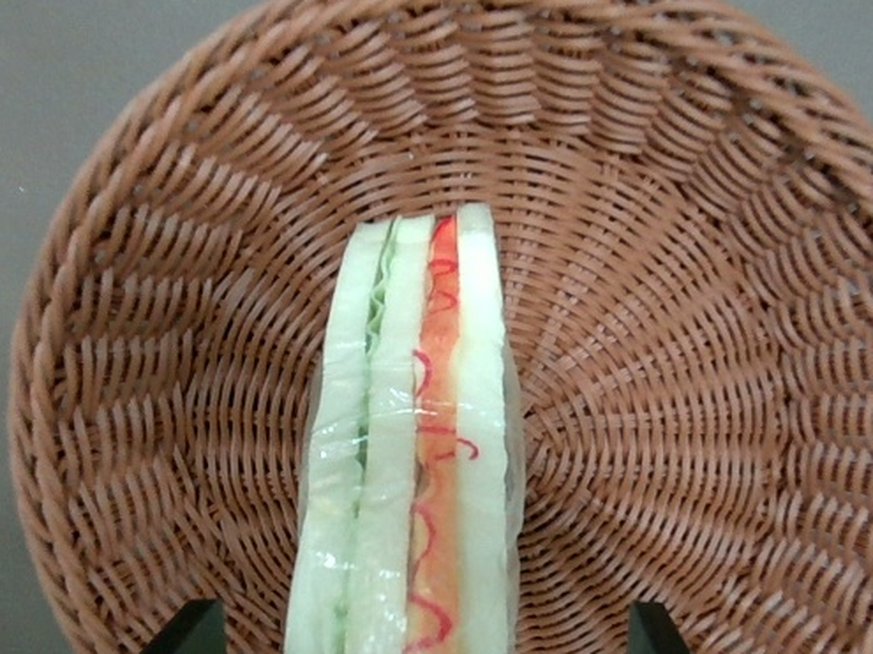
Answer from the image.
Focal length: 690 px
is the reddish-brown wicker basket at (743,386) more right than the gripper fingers yes
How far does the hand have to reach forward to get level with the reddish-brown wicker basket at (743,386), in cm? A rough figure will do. ~9 cm
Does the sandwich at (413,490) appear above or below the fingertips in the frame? above
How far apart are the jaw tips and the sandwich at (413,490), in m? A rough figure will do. ~0.03 m
